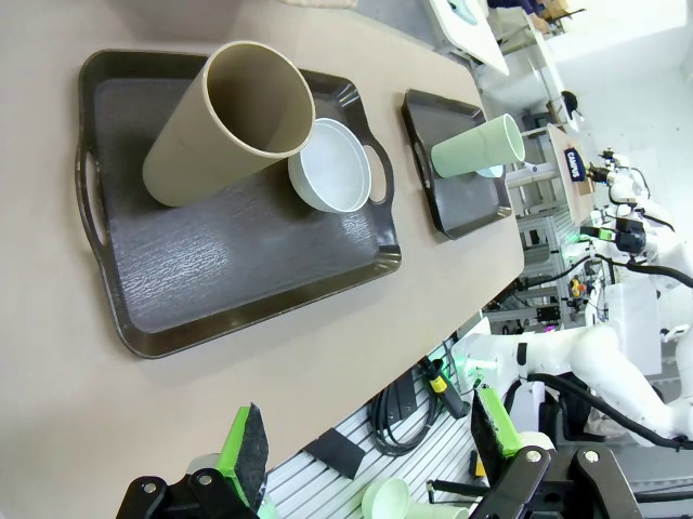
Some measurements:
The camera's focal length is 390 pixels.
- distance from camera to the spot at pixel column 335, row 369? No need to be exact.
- 18 in
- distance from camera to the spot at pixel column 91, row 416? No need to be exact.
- 10 in
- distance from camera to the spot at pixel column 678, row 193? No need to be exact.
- 149 in
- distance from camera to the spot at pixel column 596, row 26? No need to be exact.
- 122 in
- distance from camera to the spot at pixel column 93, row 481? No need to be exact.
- 10 in
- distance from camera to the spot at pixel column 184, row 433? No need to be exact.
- 12 in
